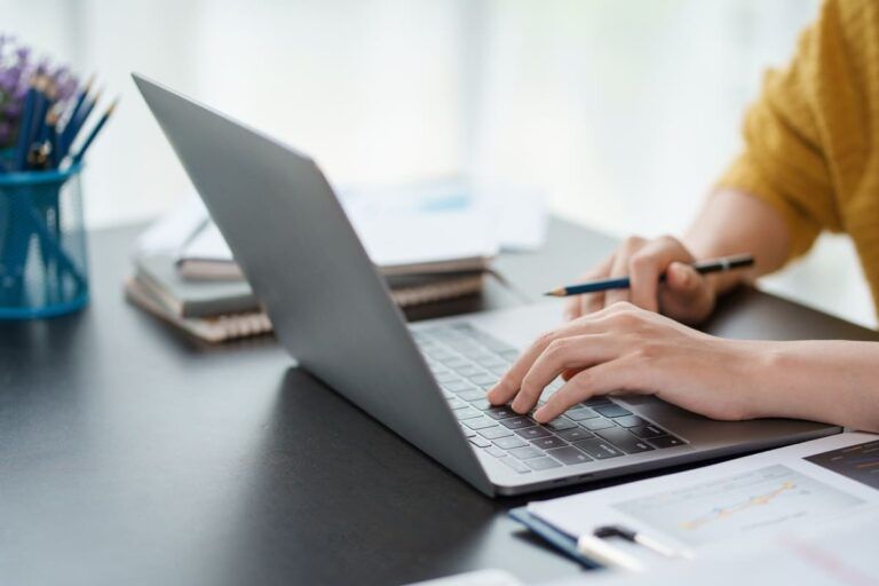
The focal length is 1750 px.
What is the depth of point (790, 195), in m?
1.48
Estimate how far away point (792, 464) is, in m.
0.99
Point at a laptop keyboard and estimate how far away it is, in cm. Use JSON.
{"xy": [517, 432], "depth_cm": 102.3}
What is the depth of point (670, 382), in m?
1.04
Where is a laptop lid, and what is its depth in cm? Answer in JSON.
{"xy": [311, 274], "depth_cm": 104.2}
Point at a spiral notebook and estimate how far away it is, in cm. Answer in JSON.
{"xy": [242, 306], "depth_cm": 125.8}
